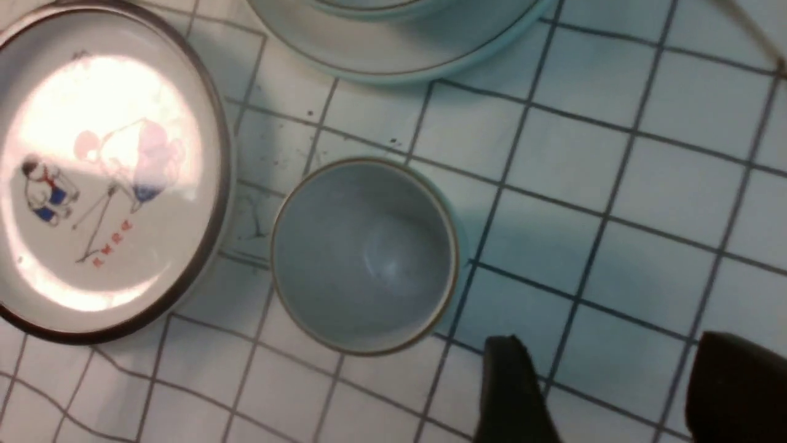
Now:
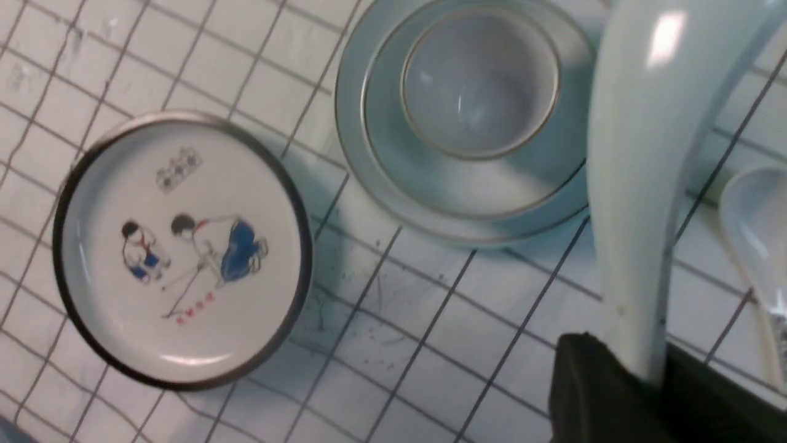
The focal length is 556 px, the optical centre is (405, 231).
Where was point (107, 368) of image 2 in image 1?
[25, 339]
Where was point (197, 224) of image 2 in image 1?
[101, 139]
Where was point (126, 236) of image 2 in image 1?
[28, 174]
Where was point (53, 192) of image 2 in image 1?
out of view
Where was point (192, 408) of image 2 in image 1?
[120, 369]
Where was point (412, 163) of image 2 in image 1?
out of view
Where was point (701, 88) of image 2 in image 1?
out of view
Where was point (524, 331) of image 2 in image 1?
[505, 186]
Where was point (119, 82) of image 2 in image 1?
[10, 7]
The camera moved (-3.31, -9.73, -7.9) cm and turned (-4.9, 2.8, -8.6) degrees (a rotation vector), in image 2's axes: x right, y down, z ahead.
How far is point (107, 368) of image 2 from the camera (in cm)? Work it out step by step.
Same point in image 1: (25, 339)
Lens distortion: small
Without the rotation = (25, 339) rotated by (4.9, -2.8, 8.6) degrees = (-21, 232)
Parallax in y = 232 - 368 = -136 px
Pixels from centre = 232 - 231 = 1 px
Depth = (focal length × move down - pixels from centre × move ahead) / parallax = (556 × (-9.73) - 1 × (-7.9)) / (-136) = (-5409.88 - (-7.9)) / (-136) = -5401.98 / (-136) = 39.7 cm
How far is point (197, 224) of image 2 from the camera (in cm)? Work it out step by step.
Same point in image 1: (101, 139)
Lens distortion: small
Without the rotation = (101, 139) rotated by (4.9, -2.8, 8.6) degrees = (79, 37)
Parallax in y = 37 - 224 = -187 px
Pixels from centre = 37 - 231 = -194 px
Depth = (focal length × move down - pixels from centre × move ahead) / parallax = (556 × (-9.73) - (-194) × (-7.9)) / (-187) = (-5409.88 - 1532.6) / (-187) = -6942.48 / (-187) = 37.1 cm
